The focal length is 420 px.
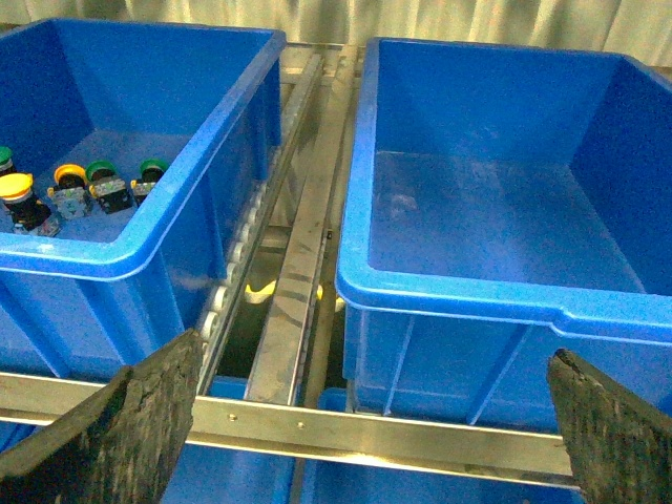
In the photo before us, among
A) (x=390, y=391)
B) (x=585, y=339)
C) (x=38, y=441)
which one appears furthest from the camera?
(x=390, y=391)

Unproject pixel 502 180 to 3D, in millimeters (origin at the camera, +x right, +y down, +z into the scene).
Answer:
(254, -119, 638)

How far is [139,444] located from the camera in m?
0.073

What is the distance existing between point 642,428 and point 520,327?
0.169m

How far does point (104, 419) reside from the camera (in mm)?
70

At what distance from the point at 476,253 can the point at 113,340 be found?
0.401 meters

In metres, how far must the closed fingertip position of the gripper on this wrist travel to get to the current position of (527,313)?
0.146

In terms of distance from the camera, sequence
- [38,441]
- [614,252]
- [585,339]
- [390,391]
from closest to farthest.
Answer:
1. [38,441]
2. [585,339]
3. [390,391]
4. [614,252]

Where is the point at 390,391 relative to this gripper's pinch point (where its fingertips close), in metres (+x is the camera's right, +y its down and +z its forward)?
(0.032, 0.079, 0.214)

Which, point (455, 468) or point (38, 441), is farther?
point (455, 468)

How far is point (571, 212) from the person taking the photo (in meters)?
0.582

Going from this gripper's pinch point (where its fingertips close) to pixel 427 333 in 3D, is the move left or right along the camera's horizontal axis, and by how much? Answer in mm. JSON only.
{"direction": "right", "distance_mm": 47}

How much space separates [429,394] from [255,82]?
1.195 feet

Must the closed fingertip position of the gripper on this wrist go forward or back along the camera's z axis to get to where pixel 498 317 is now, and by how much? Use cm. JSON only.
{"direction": "forward", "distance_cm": 11.9}

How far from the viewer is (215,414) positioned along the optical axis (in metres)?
0.329

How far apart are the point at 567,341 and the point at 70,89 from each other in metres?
0.749

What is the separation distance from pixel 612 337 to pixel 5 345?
41.8cm

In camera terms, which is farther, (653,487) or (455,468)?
(455,468)

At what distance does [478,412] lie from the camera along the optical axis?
1.026ft

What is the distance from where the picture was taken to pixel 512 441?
0.316m

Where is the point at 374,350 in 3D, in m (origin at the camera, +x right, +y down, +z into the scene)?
(0.026, 0.062, 0.283)

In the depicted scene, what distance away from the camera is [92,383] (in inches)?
13.14

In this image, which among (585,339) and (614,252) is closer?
(585,339)

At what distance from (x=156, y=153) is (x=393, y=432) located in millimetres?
543

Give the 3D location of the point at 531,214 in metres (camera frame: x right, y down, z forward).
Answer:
(0.269, -0.060, 0.574)

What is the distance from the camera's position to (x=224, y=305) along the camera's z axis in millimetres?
413

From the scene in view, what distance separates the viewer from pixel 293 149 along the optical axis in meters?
0.624
